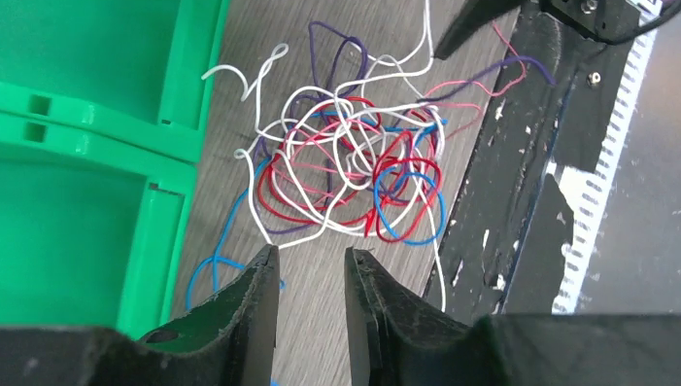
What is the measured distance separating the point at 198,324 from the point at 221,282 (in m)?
0.172

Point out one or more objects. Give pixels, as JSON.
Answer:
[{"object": "loose blue wire", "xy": [214, 261]}]

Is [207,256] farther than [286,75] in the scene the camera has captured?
No

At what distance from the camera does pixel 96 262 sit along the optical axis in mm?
217

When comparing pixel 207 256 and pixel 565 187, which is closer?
pixel 207 256

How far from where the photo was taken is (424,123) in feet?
0.940

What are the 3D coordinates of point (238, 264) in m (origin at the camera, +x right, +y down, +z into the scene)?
(-0.060, 0.042, 0.244)

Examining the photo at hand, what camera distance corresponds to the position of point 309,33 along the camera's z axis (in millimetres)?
265

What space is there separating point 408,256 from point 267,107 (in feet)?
0.436

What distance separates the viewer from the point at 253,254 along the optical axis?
0.248 meters

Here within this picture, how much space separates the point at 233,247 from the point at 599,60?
1.045 ft

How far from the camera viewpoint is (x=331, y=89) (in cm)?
26.9

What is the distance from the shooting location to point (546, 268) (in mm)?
316

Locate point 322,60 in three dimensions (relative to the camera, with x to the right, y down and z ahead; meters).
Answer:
(-0.012, -0.084, 0.268)

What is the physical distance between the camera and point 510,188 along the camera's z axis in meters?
0.312

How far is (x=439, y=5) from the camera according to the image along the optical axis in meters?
0.299

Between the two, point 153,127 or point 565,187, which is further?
point 565,187

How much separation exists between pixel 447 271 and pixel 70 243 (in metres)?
0.231
